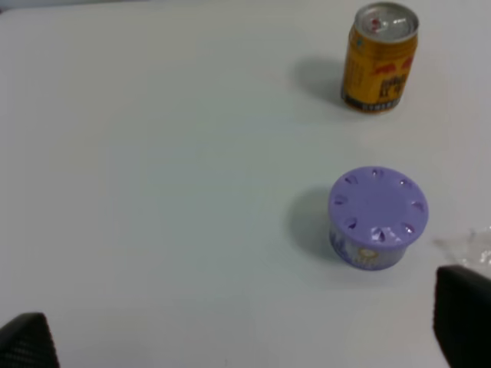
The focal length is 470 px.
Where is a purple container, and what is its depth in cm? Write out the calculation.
Location: (377, 217)
Opposite edges: (378, 167), (378, 270)
Apparent size = 270 - 167 = 103 px
Real size ≈ 8.6 cm
Depth = focal length * real size / apparent size = 470 * 8.6 / 103 = 39.2 cm
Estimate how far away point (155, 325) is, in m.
0.37
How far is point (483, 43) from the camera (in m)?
0.59
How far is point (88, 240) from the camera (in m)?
0.42
